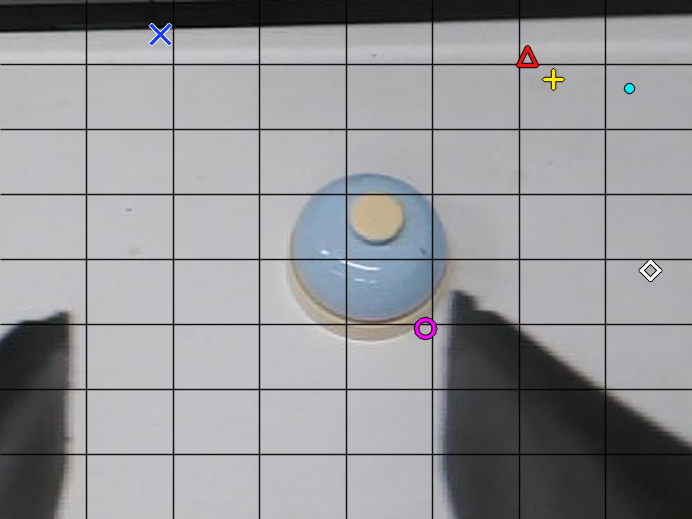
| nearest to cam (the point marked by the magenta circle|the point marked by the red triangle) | The point marked by the magenta circle |
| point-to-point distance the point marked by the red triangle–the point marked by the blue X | 0.171 m |
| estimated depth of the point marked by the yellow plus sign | 0.418 m |
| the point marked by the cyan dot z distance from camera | 0.417 m |
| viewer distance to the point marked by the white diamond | 0.379 m |
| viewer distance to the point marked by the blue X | 0.421 m |
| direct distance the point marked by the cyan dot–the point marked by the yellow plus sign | 0.033 m |
